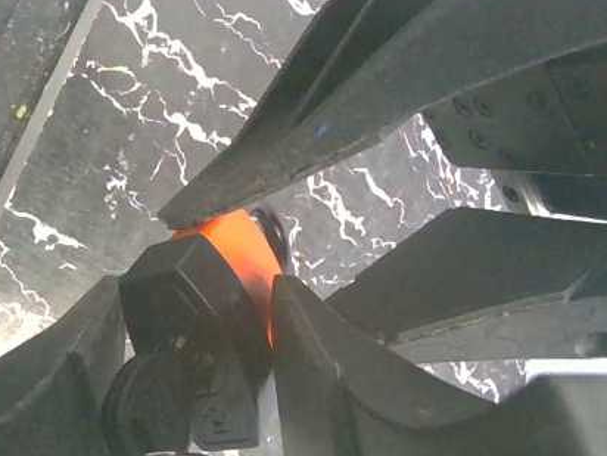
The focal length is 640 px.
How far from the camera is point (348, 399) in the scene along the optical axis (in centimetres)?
8.3

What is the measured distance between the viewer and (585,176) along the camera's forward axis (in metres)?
0.152

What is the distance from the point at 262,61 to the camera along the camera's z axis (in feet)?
1.386

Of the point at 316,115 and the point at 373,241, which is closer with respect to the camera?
the point at 316,115

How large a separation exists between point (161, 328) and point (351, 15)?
9.3cm

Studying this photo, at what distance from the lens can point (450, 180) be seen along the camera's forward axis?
25.58 inches

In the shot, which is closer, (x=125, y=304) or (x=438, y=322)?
(x=125, y=304)

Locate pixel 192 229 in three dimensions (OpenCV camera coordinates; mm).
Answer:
(-26, 0, 148)

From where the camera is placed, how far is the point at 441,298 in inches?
6.07

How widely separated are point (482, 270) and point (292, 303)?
0.052 metres

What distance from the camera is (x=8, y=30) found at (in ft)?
0.926

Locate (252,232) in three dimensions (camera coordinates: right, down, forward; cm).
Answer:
(-1.3, 0.1, 15.5)

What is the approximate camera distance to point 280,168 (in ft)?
0.446

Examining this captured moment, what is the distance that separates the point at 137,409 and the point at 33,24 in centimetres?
24.5

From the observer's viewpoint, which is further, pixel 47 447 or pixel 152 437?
pixel 152 437

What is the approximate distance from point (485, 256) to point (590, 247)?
24 millimetres

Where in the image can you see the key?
(180, 402)

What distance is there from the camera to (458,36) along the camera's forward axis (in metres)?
0.114
